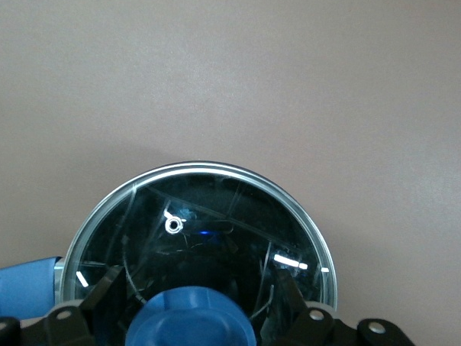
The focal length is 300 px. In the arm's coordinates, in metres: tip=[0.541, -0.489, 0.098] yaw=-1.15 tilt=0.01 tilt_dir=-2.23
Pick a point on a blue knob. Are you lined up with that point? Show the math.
Blue knob: at (193, 315)
Going straight down, the gripper lands at: (200, 277)
Gap right in the image: about -0.002 m
Gap up in the image: about -0.002 m
Image right, in the arm's axes = (cos(yaw), sin(yaw)) = (cos(-1.15), sin(-1.15)) = (0.408, -0.913)
Image up, in the arm's axes = (-sin(yaw), cos(yaw)) = (0.913, 0.408)
Move = gap right * image right + gap up * image up = -0.002 * (0.408, -0.913) + (-0.002) * (0.913, 0.408) = (-0.003, 0.001) m
New position = tip + move = (0.541, -0.489) + (-0.003, 0.001) = (0.538, -0.488) m
Distance to move = sqrt((-0.003)^2 + 0.001^2) = 0.003 m
Lined up (within 0.02 m)? 0.003 < 0.02, so yes
